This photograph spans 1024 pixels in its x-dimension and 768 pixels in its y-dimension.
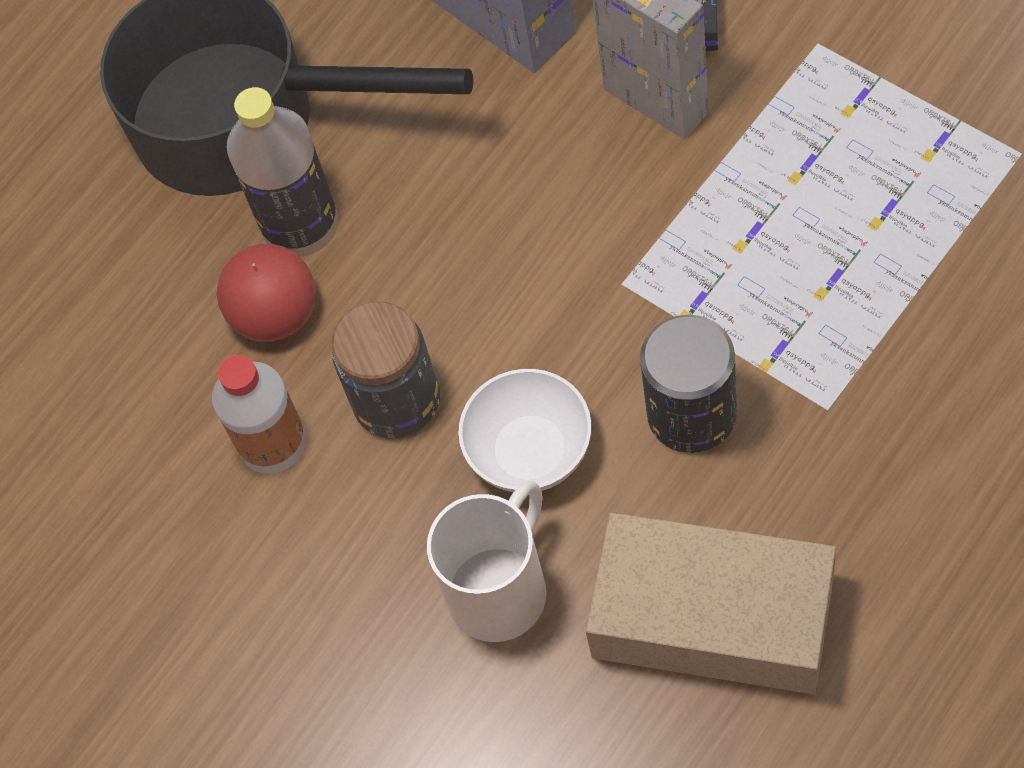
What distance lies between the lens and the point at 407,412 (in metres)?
1.72

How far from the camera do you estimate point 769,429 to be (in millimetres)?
1729

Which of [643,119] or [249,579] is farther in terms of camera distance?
[643,119]

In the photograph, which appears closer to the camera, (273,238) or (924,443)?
(924,443)

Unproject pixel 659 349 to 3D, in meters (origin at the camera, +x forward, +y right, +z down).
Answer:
(1.649, 0.115, -0.027)

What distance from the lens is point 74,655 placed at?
1709mm

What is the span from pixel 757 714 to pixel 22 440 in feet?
2.18

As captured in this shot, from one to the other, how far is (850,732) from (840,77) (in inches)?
23.57

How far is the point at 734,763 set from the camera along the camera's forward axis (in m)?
1.61

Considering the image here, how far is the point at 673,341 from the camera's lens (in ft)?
5.42

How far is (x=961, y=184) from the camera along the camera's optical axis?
1.81 metres

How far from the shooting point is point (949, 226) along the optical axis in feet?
5.88

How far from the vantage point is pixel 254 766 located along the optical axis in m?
1.65

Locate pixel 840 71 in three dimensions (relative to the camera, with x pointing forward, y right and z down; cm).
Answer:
(187.5, 29.2, -27.8)

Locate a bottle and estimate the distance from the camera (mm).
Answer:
[281,175], 1736 mm

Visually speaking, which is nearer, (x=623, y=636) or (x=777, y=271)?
(x=623, y=636)

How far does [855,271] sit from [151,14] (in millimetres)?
666

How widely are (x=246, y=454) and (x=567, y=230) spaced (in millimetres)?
343
